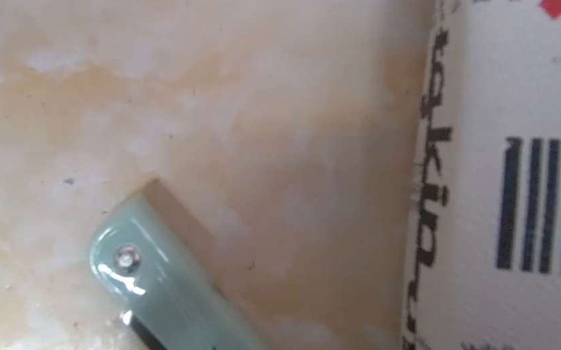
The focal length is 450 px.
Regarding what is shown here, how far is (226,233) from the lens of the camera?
0.122 meters

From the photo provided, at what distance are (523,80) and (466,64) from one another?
0.010 meters

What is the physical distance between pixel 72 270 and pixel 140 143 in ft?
0.125

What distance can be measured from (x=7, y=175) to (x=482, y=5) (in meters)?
0.119

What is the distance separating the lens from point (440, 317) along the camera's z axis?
0.100 m

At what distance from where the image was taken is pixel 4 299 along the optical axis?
0.116 m

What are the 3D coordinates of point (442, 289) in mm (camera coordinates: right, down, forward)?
(33, 22, 100)

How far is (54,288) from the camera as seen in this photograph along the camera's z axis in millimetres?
117

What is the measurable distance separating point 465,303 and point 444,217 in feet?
0.055

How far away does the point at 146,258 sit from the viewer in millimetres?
112

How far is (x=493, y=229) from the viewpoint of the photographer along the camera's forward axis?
96mm

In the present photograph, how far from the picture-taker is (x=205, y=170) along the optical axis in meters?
0.121

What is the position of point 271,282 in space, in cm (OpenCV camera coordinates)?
(-0.3, 2.7, 12.4)

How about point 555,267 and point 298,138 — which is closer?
point 555,267

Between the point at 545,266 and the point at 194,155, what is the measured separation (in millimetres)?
81

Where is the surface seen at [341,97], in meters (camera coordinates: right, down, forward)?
(0.015, -0.019, 0.124)

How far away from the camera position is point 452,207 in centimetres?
9.8

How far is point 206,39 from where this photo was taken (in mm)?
120

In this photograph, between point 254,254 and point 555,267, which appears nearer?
point 555,267
